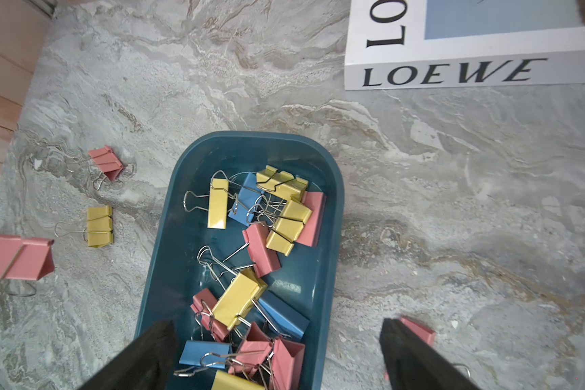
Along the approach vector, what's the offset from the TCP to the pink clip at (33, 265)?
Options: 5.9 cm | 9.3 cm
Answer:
5.9 cm
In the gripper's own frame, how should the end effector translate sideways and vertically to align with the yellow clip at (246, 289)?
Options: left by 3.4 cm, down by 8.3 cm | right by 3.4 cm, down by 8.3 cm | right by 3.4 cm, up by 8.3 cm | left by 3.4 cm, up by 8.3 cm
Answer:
left by 3.4 cm, down by 8.3 cm
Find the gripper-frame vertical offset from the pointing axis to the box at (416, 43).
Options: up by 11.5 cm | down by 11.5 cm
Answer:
up by 11.5 cm
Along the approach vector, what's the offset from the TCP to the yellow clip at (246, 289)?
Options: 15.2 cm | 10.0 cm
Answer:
10.0 cm
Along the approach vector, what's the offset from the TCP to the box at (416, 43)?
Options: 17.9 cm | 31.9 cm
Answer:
17.9 cm
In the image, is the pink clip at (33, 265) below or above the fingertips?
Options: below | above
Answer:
above
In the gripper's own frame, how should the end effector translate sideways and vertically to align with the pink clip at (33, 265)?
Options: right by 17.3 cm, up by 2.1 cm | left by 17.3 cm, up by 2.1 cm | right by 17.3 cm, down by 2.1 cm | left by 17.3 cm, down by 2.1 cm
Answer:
left by 17.3 cm, down by 2.1 cm
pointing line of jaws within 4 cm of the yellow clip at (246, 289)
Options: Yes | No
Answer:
No
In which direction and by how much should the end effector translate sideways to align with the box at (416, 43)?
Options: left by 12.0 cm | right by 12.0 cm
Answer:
right by 12.0 cm
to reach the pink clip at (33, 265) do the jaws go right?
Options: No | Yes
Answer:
No
